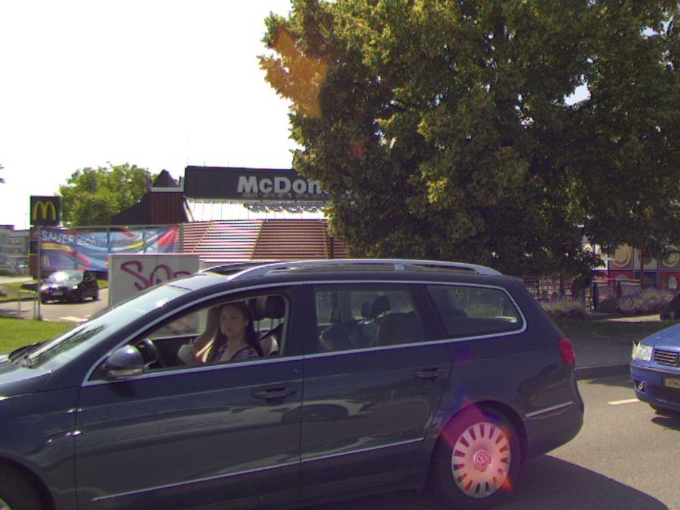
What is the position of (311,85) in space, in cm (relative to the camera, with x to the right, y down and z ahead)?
(-55, -330, 1436)

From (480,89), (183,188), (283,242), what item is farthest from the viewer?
(183,188)

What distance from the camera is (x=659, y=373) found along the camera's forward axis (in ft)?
20.4

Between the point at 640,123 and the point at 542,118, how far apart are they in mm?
1874

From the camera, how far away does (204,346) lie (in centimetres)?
485

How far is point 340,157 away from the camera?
1407 cm

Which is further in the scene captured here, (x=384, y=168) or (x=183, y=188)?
(x=183, y=188)

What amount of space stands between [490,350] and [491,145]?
969 centimetres

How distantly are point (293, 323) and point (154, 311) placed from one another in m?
0.73

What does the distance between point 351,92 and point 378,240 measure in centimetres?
348

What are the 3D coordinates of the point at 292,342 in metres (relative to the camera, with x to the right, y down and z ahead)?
(-0.25, 0.46, 3.90)

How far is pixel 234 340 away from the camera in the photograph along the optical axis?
13.8 ft

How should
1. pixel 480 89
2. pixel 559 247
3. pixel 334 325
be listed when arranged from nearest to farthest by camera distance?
pixel 334 325 < pixel 480 89 < pixel 559 247

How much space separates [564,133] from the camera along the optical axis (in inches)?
582

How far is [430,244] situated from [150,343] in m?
9.35

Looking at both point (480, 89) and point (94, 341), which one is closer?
point (94, 341)

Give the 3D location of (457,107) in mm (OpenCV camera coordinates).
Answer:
(2016, -2422, 11856)

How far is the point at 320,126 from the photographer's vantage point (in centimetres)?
1456

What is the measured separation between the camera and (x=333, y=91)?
14.4m

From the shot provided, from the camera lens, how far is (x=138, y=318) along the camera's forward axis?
366cm

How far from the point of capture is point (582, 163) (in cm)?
1535

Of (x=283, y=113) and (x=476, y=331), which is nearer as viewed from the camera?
(x=476, y=331)

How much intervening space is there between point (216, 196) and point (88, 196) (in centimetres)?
3877
